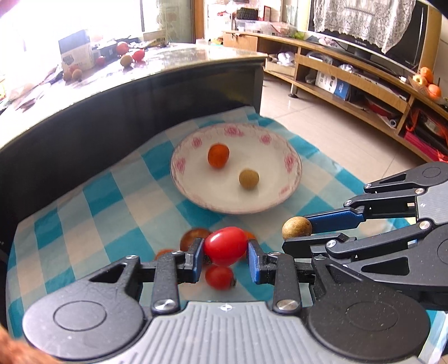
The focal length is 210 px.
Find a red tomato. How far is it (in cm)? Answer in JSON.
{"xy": [226, 246], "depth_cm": 13.7}
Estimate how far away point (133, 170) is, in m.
0.302
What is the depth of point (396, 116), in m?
0.827
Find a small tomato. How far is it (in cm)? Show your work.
Location: (219, 277)
Edges: (204, 276), (234, 280)
Size in the image = √((234 − 204)² + (280 − 276)²) = 30 px
Physical size ≈ 3.0 cm
Depth = focal length × physical size ÷ size in the image = 210 × 3.0 ÷ 30 = 21.0 cm
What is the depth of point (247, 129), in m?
0.340
